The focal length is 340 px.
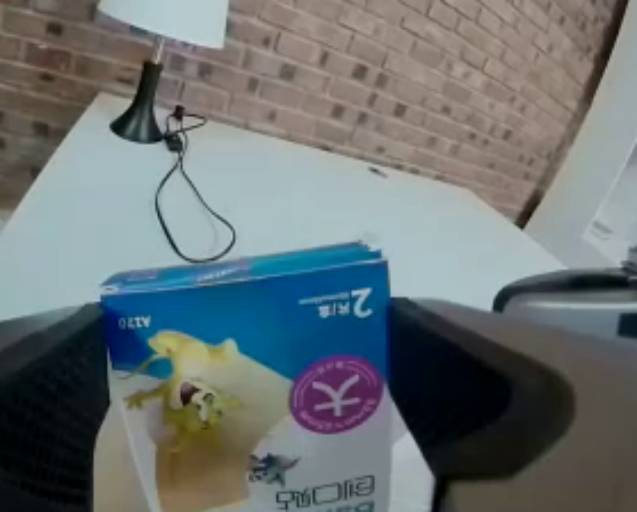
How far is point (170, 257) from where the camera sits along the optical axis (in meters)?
0.363

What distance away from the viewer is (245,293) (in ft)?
0.293

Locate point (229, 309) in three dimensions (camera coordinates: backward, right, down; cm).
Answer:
(-8.9, -2.2, 1.4)

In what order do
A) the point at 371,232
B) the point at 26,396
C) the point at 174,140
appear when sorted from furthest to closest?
the point at 371,232
the point at 174,140
the point at 26,396

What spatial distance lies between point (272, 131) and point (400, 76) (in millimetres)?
398

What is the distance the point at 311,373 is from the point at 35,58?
2.718 ft

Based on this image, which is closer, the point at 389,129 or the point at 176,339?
the point at 176,339

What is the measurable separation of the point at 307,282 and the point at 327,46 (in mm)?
824

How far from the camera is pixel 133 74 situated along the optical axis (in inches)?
23.94

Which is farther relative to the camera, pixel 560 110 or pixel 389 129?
pixel 560 110

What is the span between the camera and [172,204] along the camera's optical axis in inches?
17.11

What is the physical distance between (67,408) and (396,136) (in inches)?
41.73

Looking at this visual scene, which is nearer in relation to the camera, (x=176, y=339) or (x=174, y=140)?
(x=176, y=339)

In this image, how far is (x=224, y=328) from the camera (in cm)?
9.1

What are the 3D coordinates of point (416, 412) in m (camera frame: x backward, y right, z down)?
(-0.091, 0.025, 0.040)

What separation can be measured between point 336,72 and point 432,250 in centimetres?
48.9

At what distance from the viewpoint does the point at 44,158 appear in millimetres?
650

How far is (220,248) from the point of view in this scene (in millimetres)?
415

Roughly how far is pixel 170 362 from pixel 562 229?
68.85 inches

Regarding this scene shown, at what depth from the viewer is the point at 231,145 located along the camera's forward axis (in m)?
0.684

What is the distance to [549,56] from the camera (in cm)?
107.9

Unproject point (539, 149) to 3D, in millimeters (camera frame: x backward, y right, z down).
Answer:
(-1387, 977, -393)

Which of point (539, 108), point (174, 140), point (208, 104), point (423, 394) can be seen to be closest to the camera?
point (423, 394)
